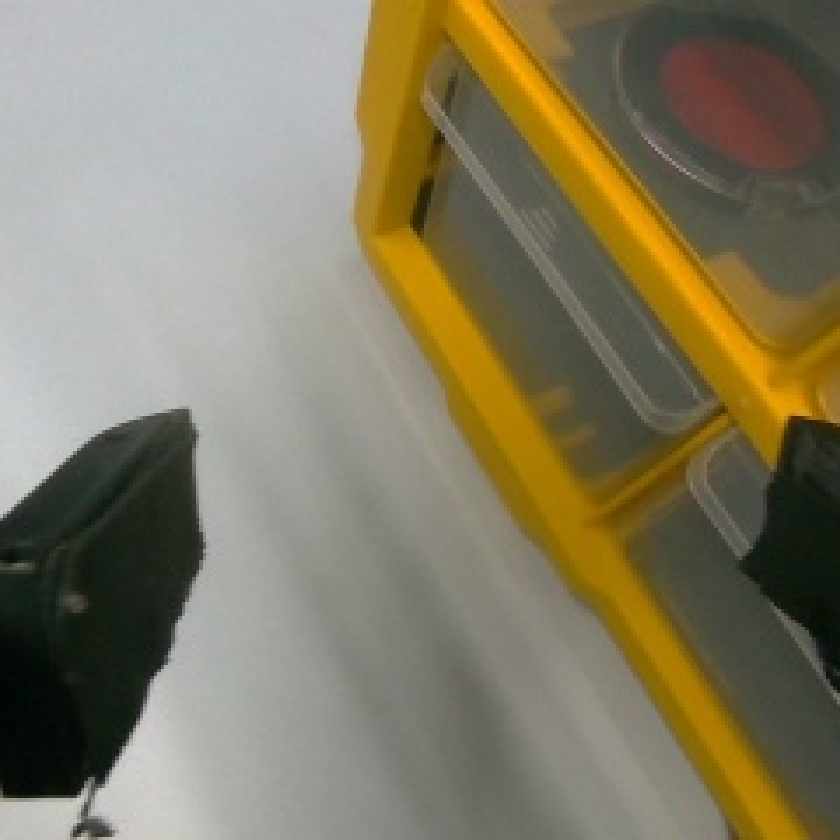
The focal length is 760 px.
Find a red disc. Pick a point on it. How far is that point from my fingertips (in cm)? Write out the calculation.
Where the fingertips would meet: at (465, 463), depth ≈ 11.2 cm
Red disc: at (740, 92), depth ≈ 13.3 cm
Forward = object depth - fingertip depth = 13.3 - 11.2 = 2.1 cm
Right of the fingertips ≈ 5.0 cm
Down from the fingertips ≈ -6.4 cm
Distance = sqrt(forward^2 + right^2 + down^2) = sqrt(2.1^2 + 5.0^2 + (-6.4)^2) = 8.4 cm
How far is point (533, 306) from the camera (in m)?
0.21
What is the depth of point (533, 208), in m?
0.18
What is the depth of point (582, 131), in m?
0.17
